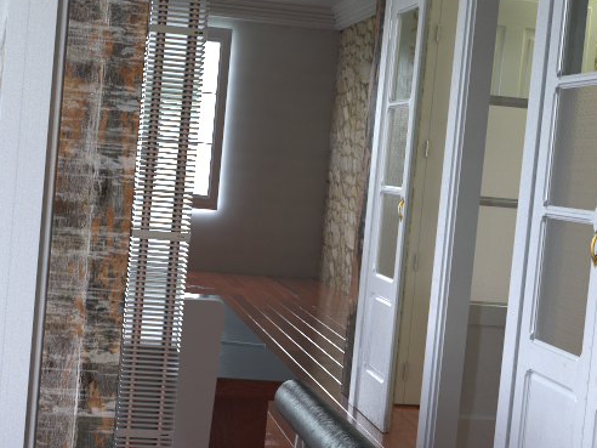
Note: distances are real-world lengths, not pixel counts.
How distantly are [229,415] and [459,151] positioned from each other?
1.72 metres

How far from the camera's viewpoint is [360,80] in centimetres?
1099

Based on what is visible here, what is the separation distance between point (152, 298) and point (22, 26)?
1.92 ft

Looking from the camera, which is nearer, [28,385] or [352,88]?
[28,385]

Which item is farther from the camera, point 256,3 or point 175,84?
point 256,3

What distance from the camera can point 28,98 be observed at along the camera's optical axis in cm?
205

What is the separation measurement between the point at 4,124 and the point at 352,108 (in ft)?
30.4

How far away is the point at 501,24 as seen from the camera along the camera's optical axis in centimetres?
463

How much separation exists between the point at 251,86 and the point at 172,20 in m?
9.84

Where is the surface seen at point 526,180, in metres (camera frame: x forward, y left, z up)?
(3.80, -0.79, 0.15)

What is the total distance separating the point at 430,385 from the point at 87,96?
9.39 feet

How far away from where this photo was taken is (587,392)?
10.7 feet

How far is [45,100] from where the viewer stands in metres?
2.06

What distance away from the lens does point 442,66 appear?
19.0 ft

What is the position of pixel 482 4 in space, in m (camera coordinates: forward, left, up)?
(4.49, -0.76, 0.91)

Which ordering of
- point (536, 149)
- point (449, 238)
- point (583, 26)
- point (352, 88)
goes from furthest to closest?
point (352, 88) > point (449, 238) > point (536, 149) > point (583, 26)

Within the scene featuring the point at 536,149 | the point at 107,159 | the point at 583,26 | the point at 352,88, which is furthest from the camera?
the point at 352,88

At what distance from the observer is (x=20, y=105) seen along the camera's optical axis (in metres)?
2.05

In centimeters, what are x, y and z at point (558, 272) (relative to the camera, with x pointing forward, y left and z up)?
(355, -84, -16)

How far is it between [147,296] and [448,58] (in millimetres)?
3987

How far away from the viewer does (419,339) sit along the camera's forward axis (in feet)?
19.2

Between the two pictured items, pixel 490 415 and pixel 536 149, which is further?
pixel 490 415

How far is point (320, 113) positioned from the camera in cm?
1206
